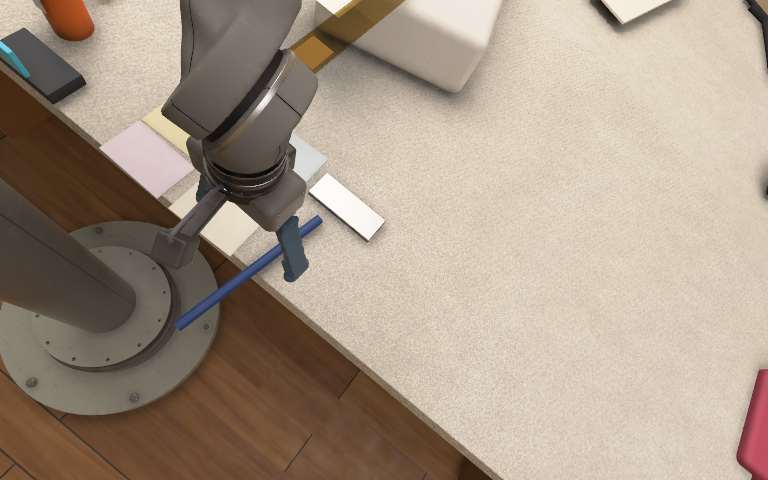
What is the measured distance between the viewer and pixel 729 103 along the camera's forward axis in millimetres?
1088

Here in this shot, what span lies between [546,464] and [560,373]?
143mm

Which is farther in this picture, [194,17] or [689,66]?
[689,66]

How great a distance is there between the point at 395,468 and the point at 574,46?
4.077 ft

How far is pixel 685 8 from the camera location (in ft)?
3.887

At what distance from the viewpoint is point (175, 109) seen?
24.1 centimetres

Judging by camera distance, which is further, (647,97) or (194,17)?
(647,97)

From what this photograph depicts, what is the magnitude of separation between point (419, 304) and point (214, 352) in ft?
2.687

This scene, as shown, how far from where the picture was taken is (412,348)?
66.7 centimetres

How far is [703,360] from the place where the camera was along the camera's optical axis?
0.798 metres

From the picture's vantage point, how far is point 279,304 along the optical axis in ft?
4.408

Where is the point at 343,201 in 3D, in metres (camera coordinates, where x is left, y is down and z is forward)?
(0.068, -0.064, 0.710)

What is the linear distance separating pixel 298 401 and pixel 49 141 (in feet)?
3.688

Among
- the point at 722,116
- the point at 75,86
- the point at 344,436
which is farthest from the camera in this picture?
the point at 344,436

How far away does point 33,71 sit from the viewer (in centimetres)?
64.2

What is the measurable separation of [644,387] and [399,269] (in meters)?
0.482

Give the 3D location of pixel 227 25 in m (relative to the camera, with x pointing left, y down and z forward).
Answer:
(0.088, -0.120, 0.238)

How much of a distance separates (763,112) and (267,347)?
4.955 feet

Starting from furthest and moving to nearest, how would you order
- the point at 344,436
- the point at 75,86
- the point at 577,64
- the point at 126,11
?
the point at 344,436
the point at 577,64
the point at 126,11
the point at 75,86

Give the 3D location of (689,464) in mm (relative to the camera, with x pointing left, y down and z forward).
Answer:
(-516, 380, 719)

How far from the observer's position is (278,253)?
65.0cm

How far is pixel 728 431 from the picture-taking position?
0.759 m

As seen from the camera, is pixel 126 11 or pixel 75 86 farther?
pixel 126 11
